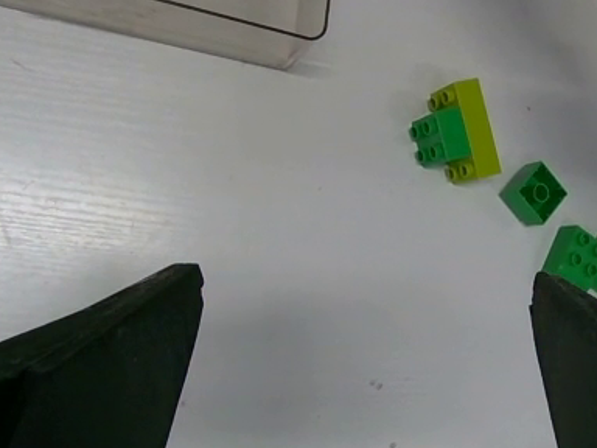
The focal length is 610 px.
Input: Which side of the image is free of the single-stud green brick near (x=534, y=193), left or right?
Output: left
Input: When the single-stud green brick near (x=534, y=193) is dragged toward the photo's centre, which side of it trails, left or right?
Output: right
